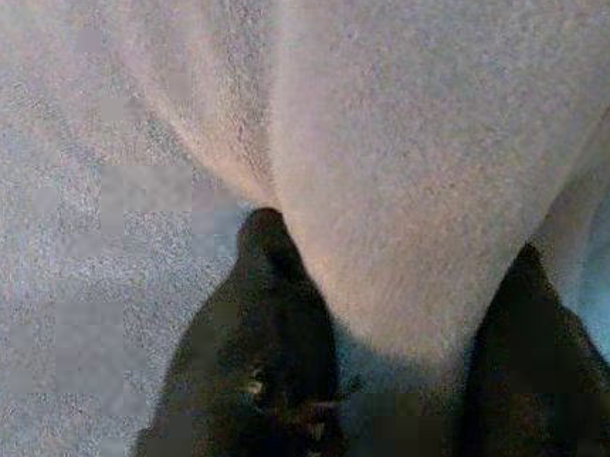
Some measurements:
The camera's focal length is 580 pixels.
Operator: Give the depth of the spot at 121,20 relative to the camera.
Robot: 0.083 m
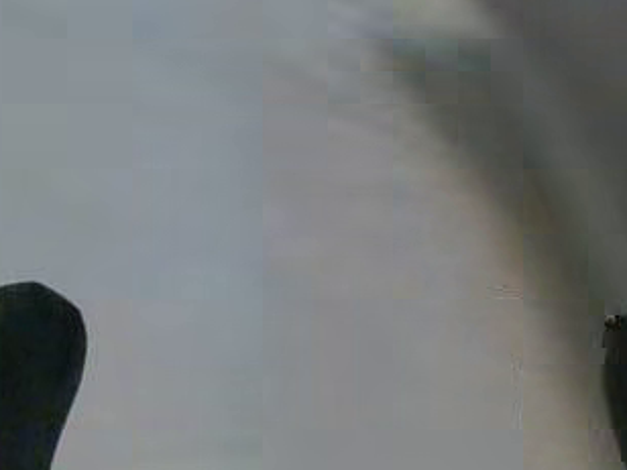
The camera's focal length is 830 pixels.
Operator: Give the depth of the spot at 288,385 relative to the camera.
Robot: 0.278 m
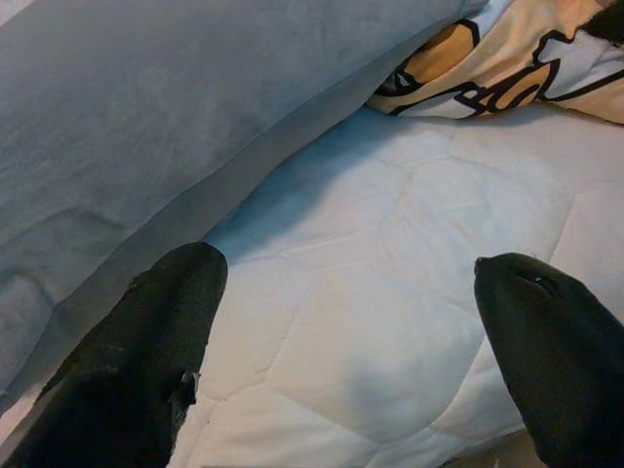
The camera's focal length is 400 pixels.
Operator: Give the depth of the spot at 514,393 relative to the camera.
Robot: 0.083 m
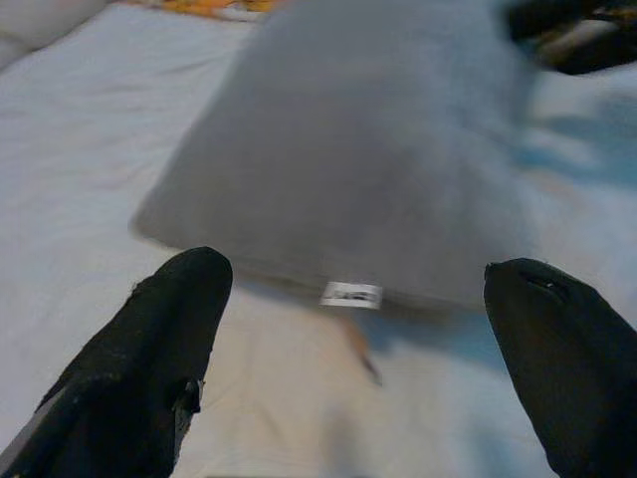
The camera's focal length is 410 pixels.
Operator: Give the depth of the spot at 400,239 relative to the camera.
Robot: 0.200 m
